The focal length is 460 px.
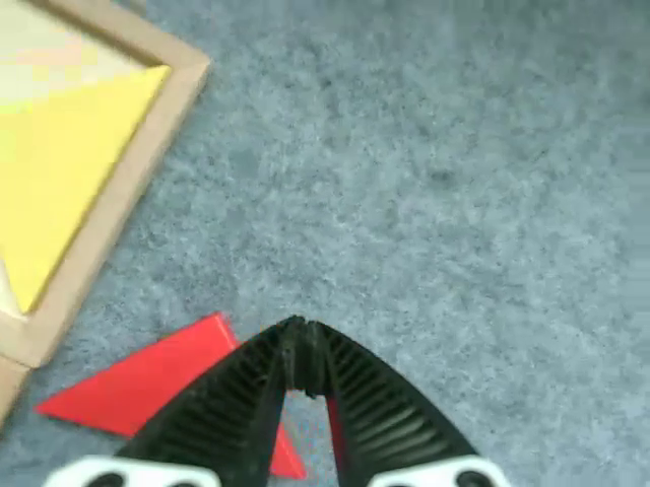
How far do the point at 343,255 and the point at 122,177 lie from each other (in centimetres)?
8.2

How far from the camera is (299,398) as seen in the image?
17.1cm

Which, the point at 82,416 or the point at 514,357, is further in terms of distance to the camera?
the point at 514,357

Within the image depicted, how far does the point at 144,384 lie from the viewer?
15.7 cm

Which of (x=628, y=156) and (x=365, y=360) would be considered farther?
(x=628, y=156)

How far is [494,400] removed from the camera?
0.587 ft

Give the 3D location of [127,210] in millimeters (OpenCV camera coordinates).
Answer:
(-72, -12, 158)

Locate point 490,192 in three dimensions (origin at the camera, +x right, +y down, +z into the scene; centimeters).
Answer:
(6.0, -2.0, 17.9)

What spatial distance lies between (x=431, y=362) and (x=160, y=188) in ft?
0.39

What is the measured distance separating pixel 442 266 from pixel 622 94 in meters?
0.10

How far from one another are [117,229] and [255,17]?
9.1cm

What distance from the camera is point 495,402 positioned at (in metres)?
0.18

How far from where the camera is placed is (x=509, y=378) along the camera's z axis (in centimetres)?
18.0

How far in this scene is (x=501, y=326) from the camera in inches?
7.07

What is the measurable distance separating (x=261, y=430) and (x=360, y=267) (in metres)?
0.09

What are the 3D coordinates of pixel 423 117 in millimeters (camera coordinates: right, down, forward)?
(33, -49, 176)

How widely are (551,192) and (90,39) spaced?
179mm

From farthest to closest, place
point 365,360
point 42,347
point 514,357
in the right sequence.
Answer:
1. point 514,357
2. point 42,347
3. point 365,360

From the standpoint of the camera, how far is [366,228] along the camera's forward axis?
0.569 ft

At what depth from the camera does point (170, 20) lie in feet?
0.54

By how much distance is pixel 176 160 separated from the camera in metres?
0.17

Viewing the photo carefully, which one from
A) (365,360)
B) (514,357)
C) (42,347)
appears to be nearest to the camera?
(365,360)
